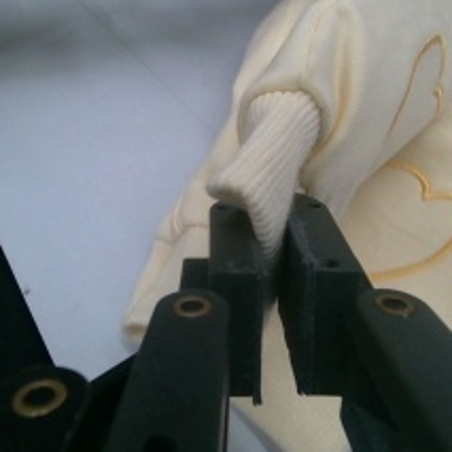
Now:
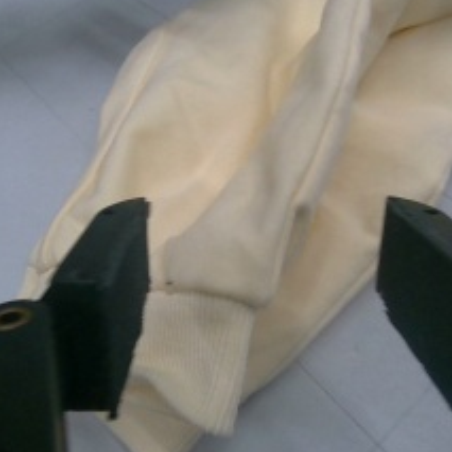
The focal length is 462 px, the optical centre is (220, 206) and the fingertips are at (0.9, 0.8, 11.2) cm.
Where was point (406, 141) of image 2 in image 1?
out of view
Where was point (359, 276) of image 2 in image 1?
out of view
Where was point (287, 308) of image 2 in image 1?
[448, 310]
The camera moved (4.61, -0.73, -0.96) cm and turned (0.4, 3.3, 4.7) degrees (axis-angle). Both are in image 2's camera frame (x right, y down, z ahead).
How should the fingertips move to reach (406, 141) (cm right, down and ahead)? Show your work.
Same point in image 1: out of view, so can't triangulate
Estimated depth ≈ 19.0 cm
Right of the camera = (x - centre x) × depth / focal length = (406 - 220) × 19.0 / 462 = 7.6 cm
Down from the camera = (y - centre y) × depth / focal length = (141 - 206) × 19.0 / 462 = -2.7 cm
Offset = (right, down, depth) - fingertips = (7.6, -2.7, 19.0) - (0.9, 0.8, 11.2) = (6.7, -3.5, 7.8) cm
Is that point where the fingertips would close? no
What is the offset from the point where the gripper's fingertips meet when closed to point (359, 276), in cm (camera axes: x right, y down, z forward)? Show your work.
Same point in image 1: out of view, so can't triangulate
Estimated depth ≈ 17.0 cm
Right of the camera = (x - centre x) × depth / focal length = (359 - 220) × 17.0 / 462 = 5.1 cm
Down from the camera = (y - centre y) × depth / focal length = (276 - 206) × 17.0 / 462 = 2.6 cm
Offset = (right, down, depth) - fingertips = (5.1, 2.6, 17.0) - (0.9, 0.8, 11.2) = (4.2, 1.8, 5.8) cm
Is that point where the fingertips would close? no
